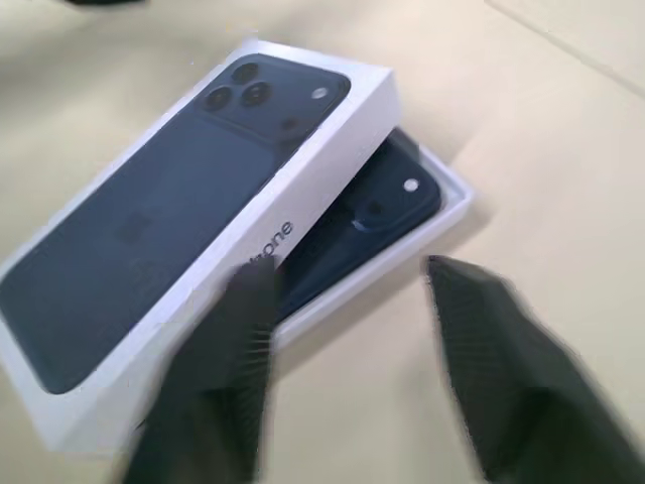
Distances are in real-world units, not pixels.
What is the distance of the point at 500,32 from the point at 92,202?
0.752 ft

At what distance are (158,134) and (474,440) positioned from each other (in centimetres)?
16.6

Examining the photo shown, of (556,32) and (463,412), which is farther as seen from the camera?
(556,32)

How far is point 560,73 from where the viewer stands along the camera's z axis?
20.2cm

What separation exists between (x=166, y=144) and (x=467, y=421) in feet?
0.50

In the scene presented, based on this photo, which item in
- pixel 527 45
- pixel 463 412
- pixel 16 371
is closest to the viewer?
pixel 463 412

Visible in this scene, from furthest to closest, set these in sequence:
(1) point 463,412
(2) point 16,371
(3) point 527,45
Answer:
1. (3) point 527,45
2. (2) point 16,371
3. (1) point 463,412

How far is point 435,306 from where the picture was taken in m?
0.10

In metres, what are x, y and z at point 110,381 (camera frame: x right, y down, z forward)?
(-0.059, 0.040, 0.113)

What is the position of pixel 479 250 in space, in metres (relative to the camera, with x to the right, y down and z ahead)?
(0.064, 0.003, 0.157)

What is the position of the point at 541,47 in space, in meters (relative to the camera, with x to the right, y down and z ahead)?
(0.122, -0.105, 0.213)

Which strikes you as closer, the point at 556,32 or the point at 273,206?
the point at 273,206

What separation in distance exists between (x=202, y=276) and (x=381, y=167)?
8.2cm

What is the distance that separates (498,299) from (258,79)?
5.52 inches

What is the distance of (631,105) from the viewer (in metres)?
0.19

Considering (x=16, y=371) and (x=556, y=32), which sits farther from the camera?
(x=556, y=32)

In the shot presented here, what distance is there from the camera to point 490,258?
0.508 ft

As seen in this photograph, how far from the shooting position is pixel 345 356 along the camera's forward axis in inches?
5.56

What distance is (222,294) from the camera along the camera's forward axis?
8.0 centimetres

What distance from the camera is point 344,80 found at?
0.15 meters

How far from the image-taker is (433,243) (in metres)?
0.16

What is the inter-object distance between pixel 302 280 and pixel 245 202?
0.03 meters

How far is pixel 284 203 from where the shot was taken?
0.13 meters
